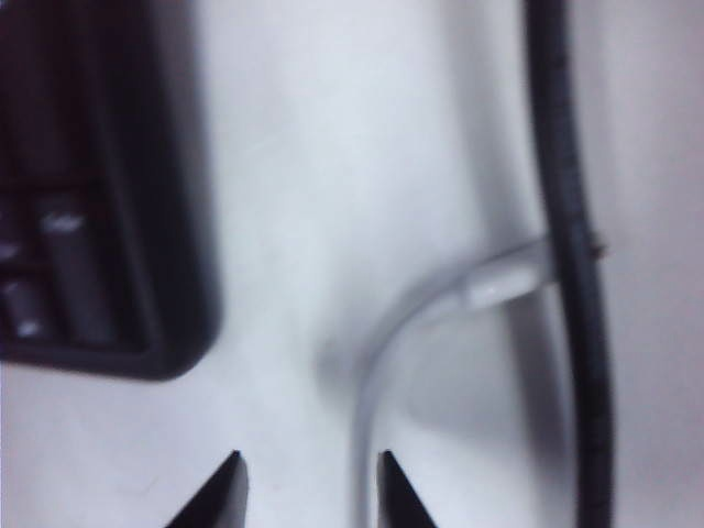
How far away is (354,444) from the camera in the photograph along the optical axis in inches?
4.79

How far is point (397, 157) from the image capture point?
10.1 cm

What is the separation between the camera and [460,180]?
98mm

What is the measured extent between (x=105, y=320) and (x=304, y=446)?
0.057 meters

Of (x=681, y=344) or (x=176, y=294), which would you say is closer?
(x=681, y=344)

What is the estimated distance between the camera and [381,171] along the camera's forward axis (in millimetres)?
103

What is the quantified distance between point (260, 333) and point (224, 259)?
0.067ft

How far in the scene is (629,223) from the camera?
3.50 inches

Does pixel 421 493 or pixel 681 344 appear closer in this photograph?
pixel 681 344

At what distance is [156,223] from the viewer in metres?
0.109

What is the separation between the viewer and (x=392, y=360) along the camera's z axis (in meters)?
0.113

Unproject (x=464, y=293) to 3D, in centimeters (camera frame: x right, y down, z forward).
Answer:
(2.2, 0.6, 10.3)

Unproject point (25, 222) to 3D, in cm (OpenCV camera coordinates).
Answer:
(-7.4, -0.9, 11.2)

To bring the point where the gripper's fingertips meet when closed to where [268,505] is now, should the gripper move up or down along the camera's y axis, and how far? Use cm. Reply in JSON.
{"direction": "down", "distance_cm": 2.9}

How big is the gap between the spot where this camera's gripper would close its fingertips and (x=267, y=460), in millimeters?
43

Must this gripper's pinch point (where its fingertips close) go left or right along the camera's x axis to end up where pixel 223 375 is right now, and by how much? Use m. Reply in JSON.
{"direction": "left", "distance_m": 0.026}

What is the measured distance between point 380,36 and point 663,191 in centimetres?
5.9

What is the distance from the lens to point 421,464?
4.57 inches

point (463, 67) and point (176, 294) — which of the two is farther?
point (176, 294)

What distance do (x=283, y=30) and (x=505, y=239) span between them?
0.204 feet

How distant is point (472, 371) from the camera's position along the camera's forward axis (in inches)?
4.19

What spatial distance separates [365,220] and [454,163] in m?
0.022

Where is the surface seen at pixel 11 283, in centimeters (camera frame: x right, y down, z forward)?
(-8.3, 0.5, 12.0)

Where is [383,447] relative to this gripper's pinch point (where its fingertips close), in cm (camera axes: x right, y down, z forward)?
(1.5, 0.7, 2.3)

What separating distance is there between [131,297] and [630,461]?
0.359 feet
